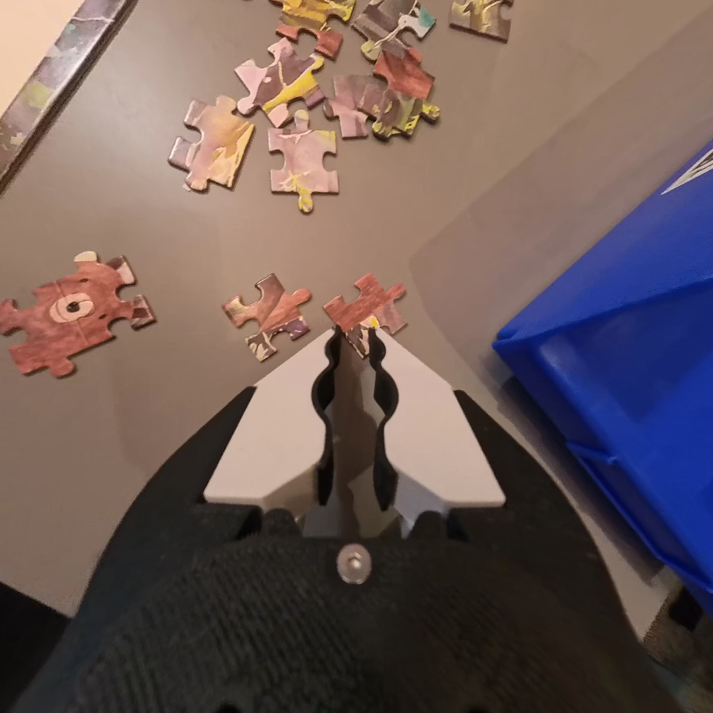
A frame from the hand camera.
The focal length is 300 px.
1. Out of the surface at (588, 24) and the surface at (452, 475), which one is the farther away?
the surface at (588, 24)
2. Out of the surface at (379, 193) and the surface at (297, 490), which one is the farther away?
the surface at (379, 193)
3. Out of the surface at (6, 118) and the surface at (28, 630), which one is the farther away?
the surface at (28, 630)
